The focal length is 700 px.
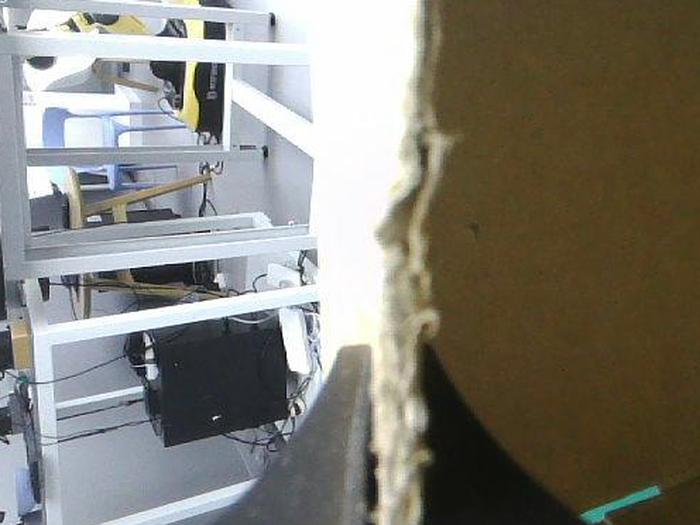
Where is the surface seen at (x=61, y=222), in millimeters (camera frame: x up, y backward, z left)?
(241, -4168, 1677)

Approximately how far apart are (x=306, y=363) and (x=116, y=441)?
114.9 centimetres

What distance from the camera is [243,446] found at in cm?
370.1

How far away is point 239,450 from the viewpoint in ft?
12.153

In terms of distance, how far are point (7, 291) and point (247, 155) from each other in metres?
1.632

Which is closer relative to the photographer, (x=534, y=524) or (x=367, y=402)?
(x=534, y=524)

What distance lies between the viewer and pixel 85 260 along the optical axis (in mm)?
2196

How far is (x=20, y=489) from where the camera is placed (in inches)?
98.98

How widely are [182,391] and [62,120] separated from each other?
9.603 feet

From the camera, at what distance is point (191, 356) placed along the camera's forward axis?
2.679 m

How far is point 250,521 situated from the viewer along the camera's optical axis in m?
0.072

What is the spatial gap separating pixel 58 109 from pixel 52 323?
302.6 cm

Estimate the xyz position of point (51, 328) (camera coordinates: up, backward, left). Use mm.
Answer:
(-198, -2228, 915)

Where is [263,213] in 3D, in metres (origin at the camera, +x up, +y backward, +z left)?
(0.251, -3.579, 0.443)

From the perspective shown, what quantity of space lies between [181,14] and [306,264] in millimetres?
1418

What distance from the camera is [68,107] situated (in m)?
4.882

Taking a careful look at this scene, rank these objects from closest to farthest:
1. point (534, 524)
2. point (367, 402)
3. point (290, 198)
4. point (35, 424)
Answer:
1. point (534, 524)
2. point (367, 402)
3. point (35, 424)
4. point (290, 198)

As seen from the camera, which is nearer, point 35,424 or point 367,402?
point 367,402

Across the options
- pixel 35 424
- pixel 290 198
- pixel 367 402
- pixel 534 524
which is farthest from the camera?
pixel 290 198

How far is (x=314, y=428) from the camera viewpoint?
9.1cm

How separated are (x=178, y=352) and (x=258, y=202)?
124.2 centimetres

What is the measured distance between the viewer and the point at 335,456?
0.084 meters

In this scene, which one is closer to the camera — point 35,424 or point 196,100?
point 35,424
